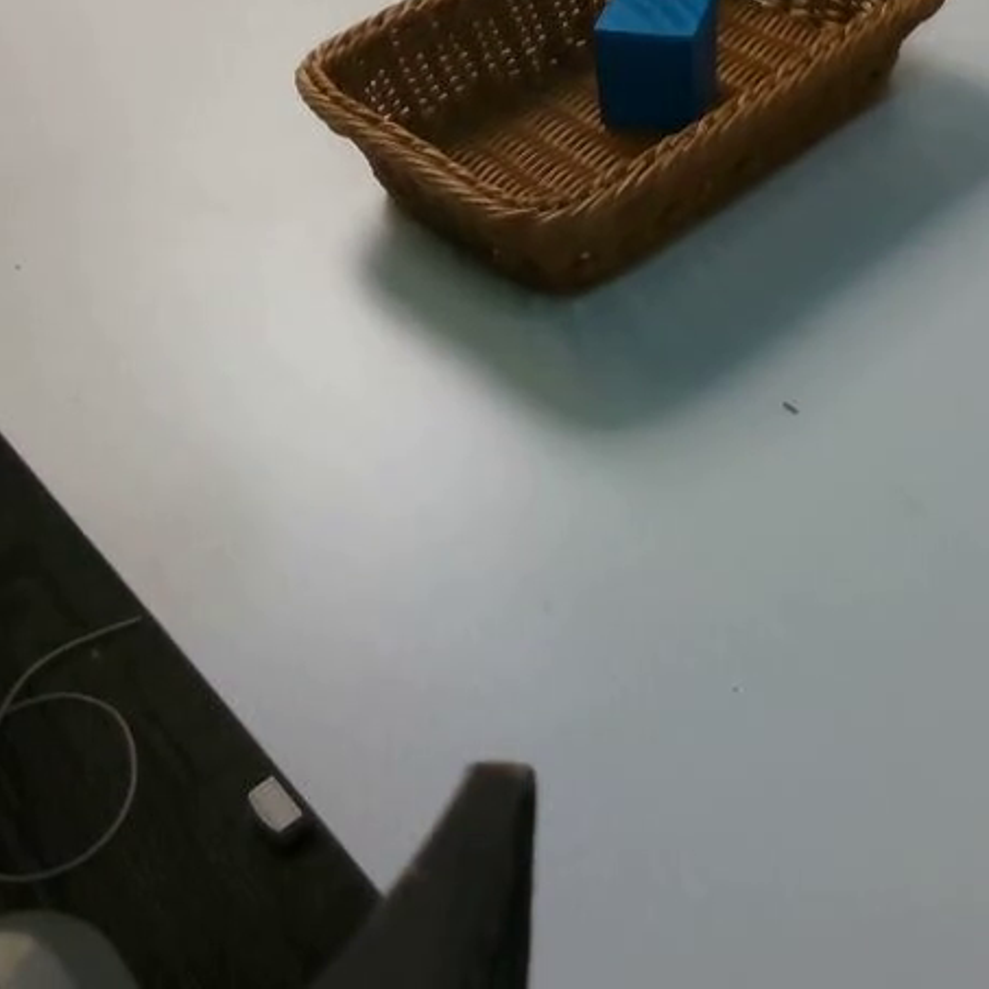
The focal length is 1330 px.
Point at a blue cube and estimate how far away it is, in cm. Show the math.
Pixel: (656, 33)
Edges: (597, 54), (715, 54)
Size in the image = 715 - 597 = 118 px
Real size: about 5.7 cm
Distance from the camera = focal length * real size / size in the image = 1330 * 5.7 / 118 = 64.2 cm
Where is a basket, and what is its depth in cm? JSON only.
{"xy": [466, 94], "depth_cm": 69.1}
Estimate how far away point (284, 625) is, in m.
0.49
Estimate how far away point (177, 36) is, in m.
0.79
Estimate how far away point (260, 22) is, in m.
0.79
